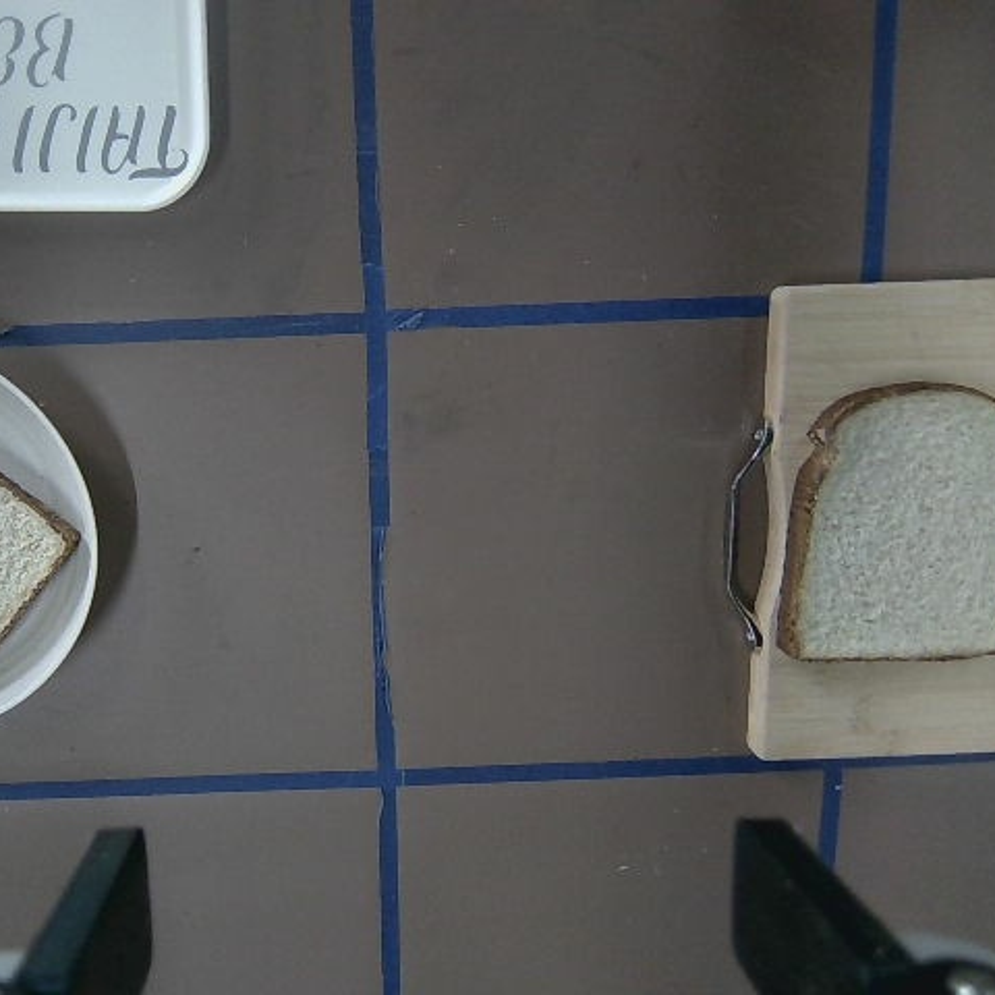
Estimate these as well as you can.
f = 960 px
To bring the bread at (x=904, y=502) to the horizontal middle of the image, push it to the left.
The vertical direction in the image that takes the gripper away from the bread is down.
